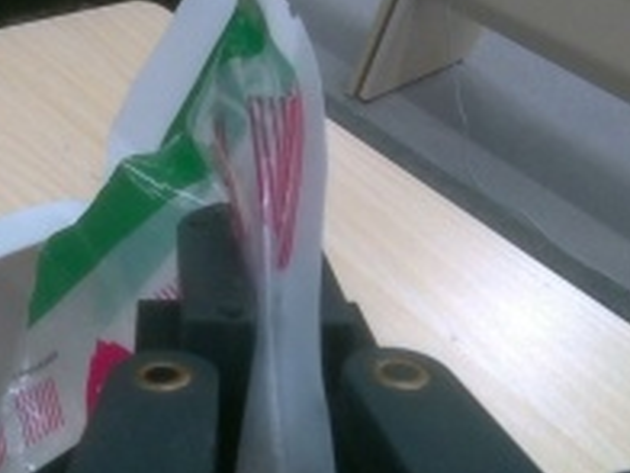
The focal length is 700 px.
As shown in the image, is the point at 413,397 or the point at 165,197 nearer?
the point at 413,397

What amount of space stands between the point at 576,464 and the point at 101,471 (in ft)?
1.233

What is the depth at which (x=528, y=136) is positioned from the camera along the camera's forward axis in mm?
2103

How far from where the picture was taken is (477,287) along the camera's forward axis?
0.468 meters

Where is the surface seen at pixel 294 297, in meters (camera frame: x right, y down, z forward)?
(-0.003, 0.007, 0.086)

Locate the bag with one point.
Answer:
(200, 149)

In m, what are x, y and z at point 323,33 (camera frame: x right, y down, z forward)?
(0.018, -0.618, 2.158)

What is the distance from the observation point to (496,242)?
0.509 metres

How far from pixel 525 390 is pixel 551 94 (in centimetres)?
209.4

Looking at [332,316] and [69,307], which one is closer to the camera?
[332,316]

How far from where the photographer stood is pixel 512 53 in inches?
97.89

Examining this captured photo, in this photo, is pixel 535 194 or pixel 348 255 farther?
pixel 535 194

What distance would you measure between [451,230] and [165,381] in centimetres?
44.4

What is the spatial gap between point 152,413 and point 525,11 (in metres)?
1.715

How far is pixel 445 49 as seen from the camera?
2119mm

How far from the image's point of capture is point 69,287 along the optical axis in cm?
13.9

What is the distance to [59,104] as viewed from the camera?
1.522ft

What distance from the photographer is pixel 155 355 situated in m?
0.074
